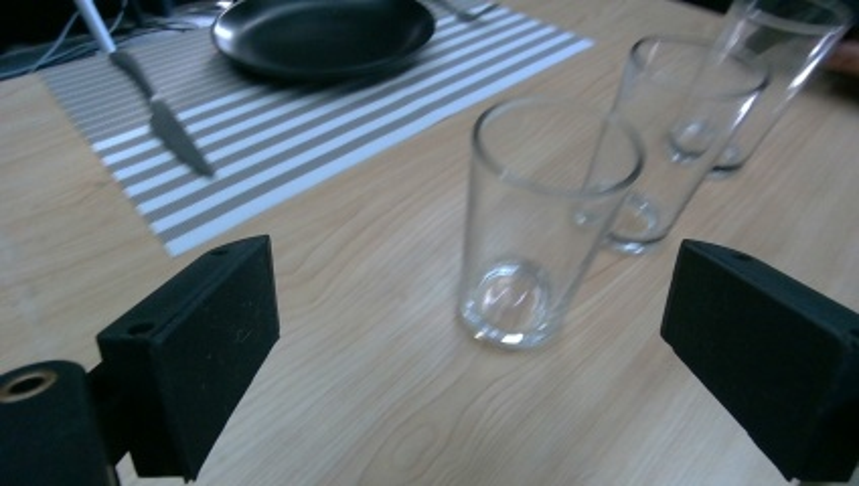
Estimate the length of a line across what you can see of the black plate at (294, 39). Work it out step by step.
True span ≈ 19.5 cm
Opposite edges: (213, 40), (426, 40)
Span in pixels = 426 - 213 = 213 px
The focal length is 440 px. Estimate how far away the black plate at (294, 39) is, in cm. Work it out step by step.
Distance = focal length × true span / span in pixels = 440 × 19.5 / 213 = 40.3 cm
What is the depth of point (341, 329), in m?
0.233
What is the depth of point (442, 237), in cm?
27.8
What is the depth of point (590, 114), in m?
0.180
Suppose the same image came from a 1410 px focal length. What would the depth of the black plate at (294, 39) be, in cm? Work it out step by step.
Distance = focal length × true span / span in pixels = 1410 × 19.5 / 213 = 129.1 cm
